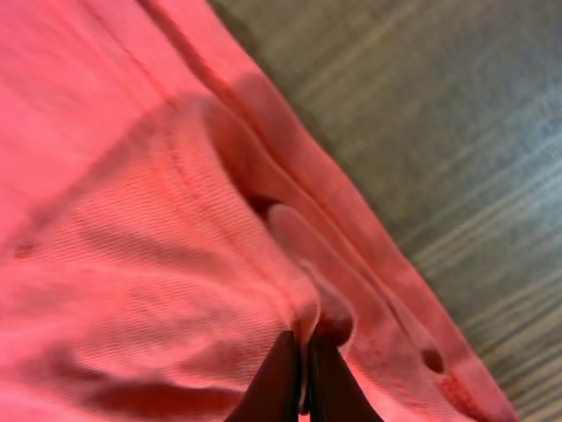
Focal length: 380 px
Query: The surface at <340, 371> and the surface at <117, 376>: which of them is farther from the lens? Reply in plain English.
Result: The surface at <117, 376> is the farther one.
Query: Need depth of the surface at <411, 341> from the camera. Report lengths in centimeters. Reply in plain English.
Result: It's roughly 10.3cm from the lens.
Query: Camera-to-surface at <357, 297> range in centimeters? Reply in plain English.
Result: Somewhere near 9.9cm.
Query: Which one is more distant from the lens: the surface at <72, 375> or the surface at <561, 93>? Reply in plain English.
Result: The surface at <72, 375>, by depth.
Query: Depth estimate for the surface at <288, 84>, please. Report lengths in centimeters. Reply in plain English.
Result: The surface at <288, 84> sits about 8.8cm away.
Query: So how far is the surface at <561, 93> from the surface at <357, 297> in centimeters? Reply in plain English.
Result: I get 6.8cm.
